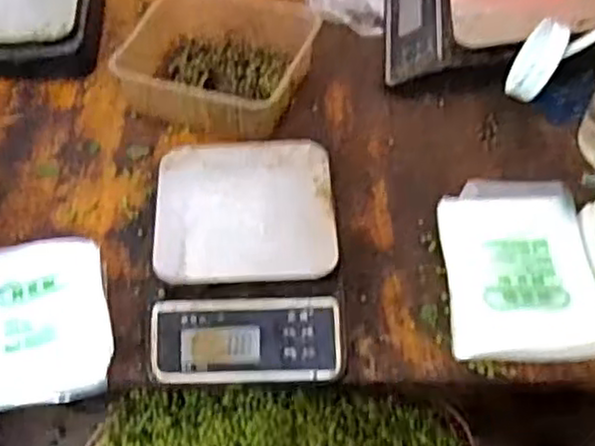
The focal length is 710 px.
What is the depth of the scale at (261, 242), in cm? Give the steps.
Opposite edges: (250, 141), (250, 384)
True span ≈ 20.0 cm
Span in pixels = 384 - 141 = 243 px
Distance from the camera = focal length · true span / span in pixels = 710 · 20.0 / 243 = 58.4 cm
